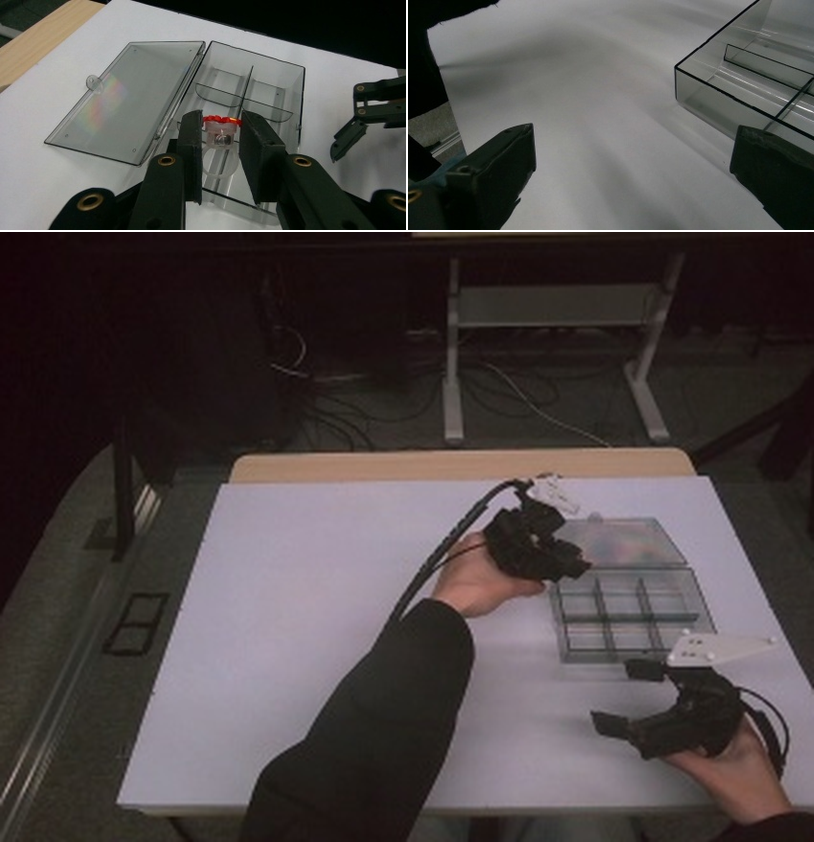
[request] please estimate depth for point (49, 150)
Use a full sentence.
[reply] Relative to the camera, point (49, 150) sits at a depth of 8.6 inches.
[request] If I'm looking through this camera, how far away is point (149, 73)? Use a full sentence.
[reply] Measured from the camera, point (149, 73) is 11.3 inches away.
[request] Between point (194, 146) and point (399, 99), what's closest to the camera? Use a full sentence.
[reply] Comparing point (194, 146) and point (399, 99), the smaller distance from the camera belongs to point (194, 146).
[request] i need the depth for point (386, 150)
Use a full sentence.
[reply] Looking through the camera, point (386, 150) is about 9.8 inches away.
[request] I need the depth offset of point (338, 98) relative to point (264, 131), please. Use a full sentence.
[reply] The distance from the camera to point (338, 98) minus the distance to point (264, 131) comes out to 8.1 inches.
